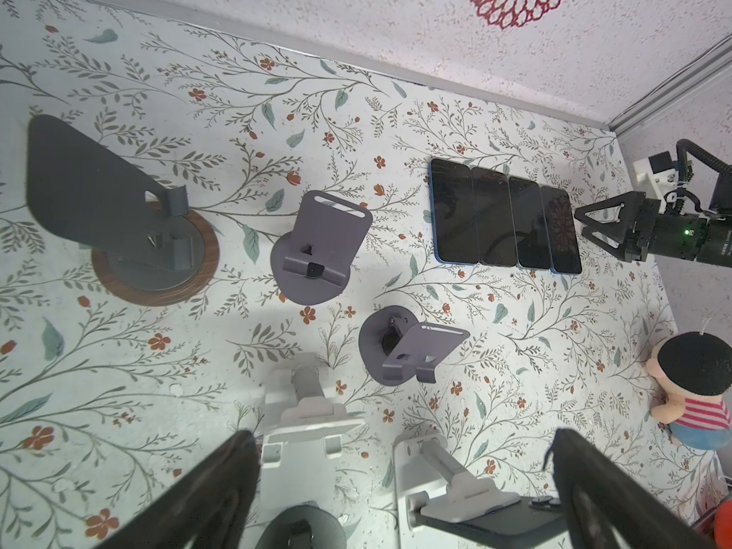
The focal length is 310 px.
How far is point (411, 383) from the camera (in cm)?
36.0
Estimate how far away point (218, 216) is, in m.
0.318
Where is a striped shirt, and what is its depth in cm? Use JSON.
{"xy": [707, 416], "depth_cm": 48.0}
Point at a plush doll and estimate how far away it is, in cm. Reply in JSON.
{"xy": [692, 361], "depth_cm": 49.0}
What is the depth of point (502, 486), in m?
0.376
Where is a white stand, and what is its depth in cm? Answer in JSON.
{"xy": [308, 422], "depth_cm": 20.3}
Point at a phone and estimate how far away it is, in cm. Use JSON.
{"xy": [497, 244], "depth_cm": 46.1}
